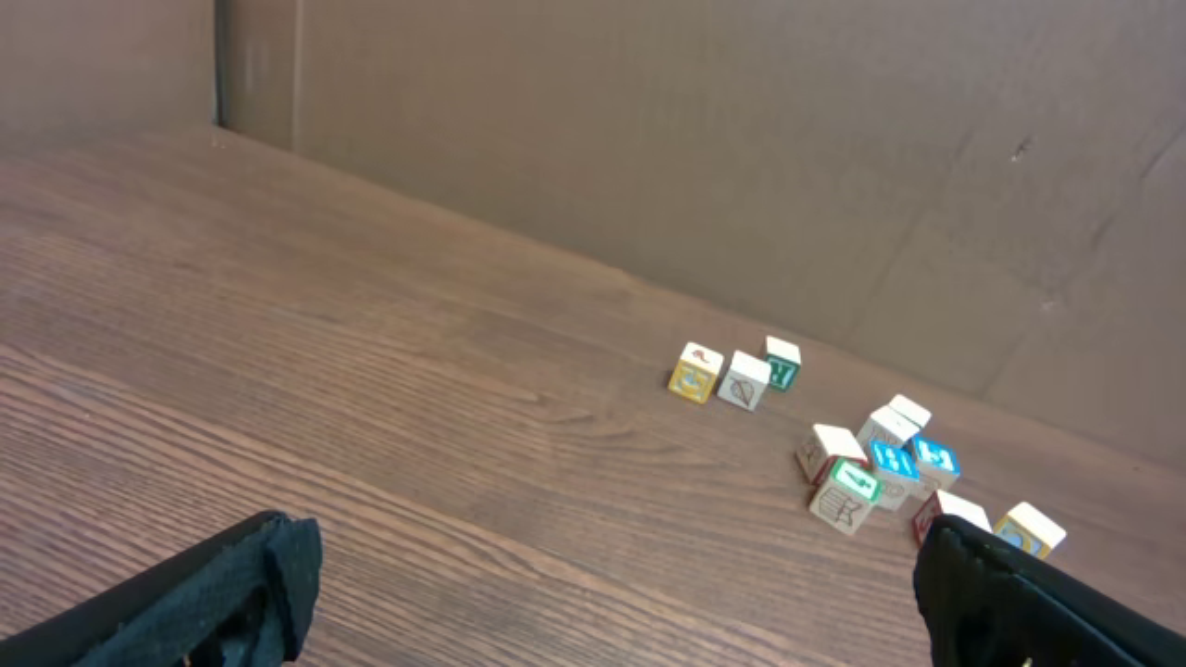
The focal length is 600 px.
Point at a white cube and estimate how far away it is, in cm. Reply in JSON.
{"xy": [747, 377], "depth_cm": 45.5}
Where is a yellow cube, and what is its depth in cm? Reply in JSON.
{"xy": [697, 369], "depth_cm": 44.8}
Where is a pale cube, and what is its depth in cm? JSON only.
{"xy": [1027, 528], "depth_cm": 38.5}
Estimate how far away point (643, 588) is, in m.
0.300
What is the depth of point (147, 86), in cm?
60.8
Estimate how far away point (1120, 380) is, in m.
0.577
